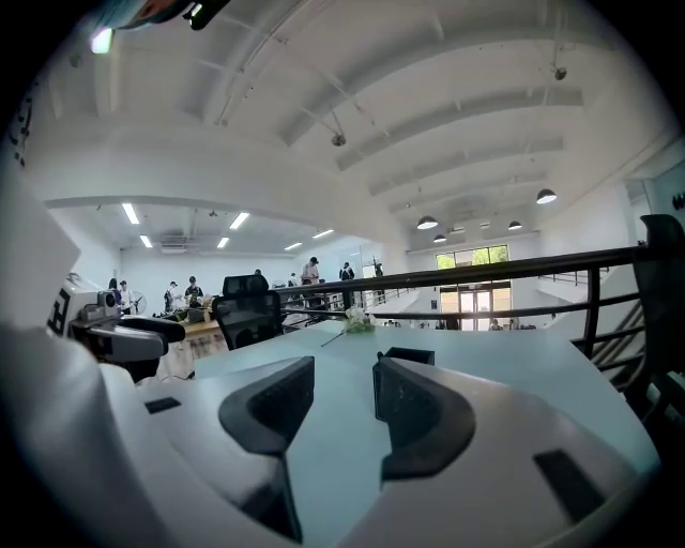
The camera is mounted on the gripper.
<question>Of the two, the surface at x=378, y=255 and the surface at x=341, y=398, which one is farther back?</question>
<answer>surface at x=378, y=255</answer>
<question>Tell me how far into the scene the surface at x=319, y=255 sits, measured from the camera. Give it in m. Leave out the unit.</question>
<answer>6.41</answer>
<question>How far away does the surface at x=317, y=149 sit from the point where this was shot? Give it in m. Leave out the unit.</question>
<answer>2.88</answer>
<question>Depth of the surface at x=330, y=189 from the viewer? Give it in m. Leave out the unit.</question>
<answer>3.61</answer>
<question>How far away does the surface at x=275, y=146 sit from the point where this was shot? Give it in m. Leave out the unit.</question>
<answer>2.40</answer>
